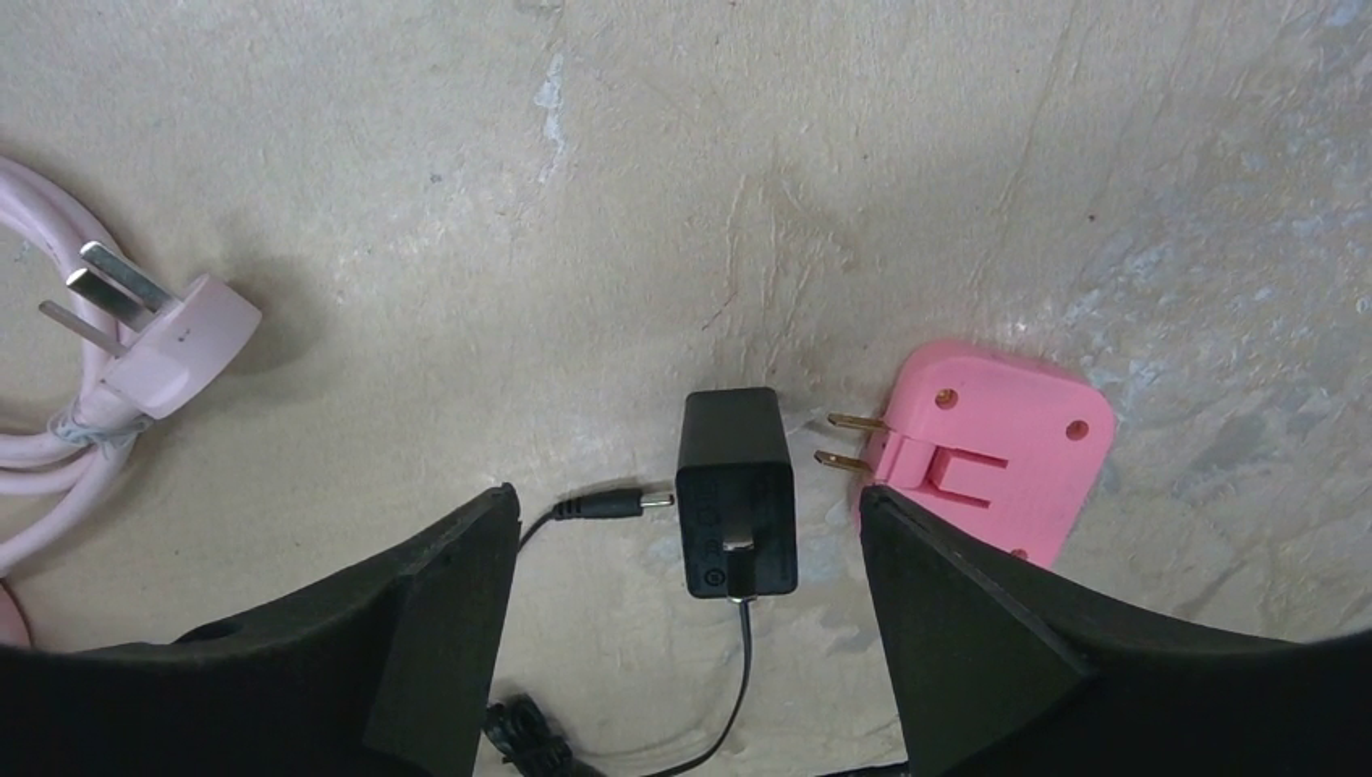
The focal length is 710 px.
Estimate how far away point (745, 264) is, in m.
0.185
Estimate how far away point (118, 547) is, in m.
0.219
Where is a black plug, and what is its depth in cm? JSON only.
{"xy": [735, 481], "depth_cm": 15.4}
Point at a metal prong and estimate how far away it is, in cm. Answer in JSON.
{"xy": [49, 308], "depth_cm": 17.5}
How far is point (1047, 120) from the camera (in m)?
0.171
